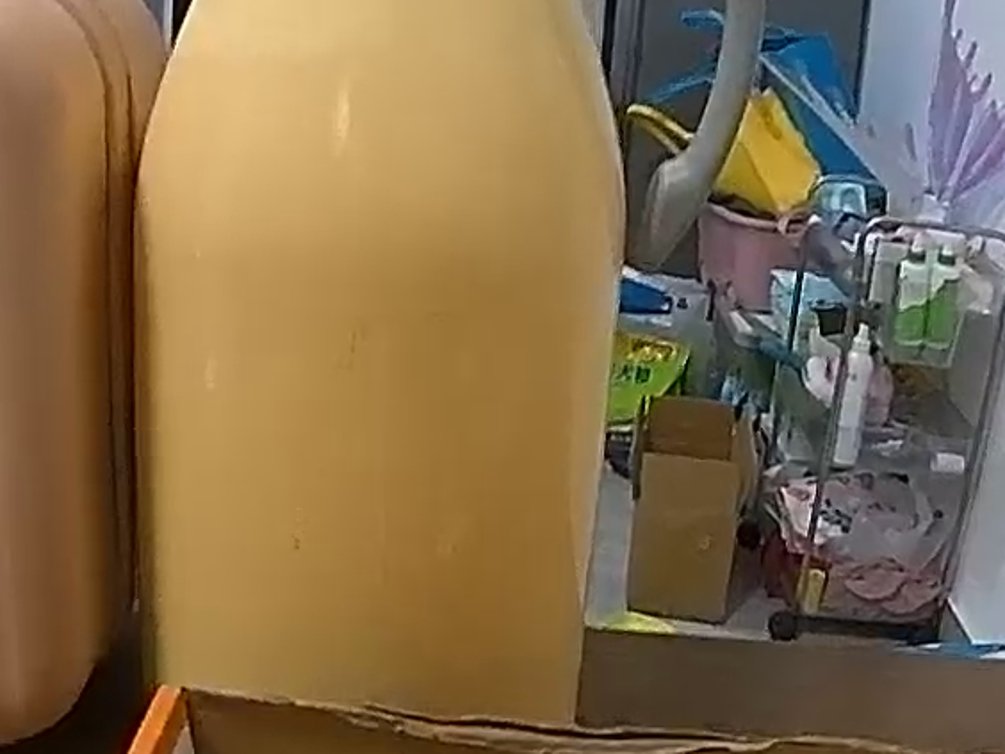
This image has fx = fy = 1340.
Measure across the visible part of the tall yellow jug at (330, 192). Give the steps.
Real span ≈ 15.0 cm
Opposite edges: (140, 169), (680, 235)
Apparent span = √((680 − 140)² + (235 − 169)²) = 544 px
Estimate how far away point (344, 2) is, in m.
0.31
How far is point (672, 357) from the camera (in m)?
2.62
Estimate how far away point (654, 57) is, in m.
2.65
